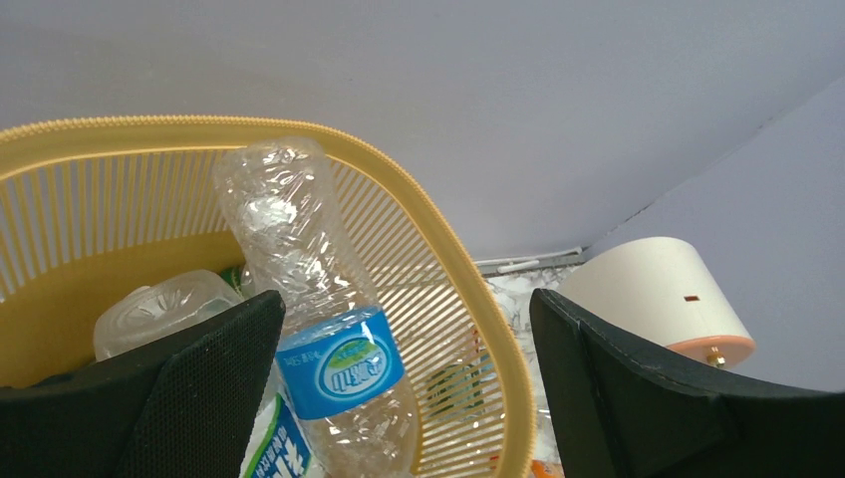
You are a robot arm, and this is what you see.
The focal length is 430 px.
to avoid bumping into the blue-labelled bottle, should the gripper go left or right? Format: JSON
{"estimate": "right"}
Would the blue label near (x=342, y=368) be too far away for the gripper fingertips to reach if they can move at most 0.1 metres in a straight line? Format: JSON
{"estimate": false}
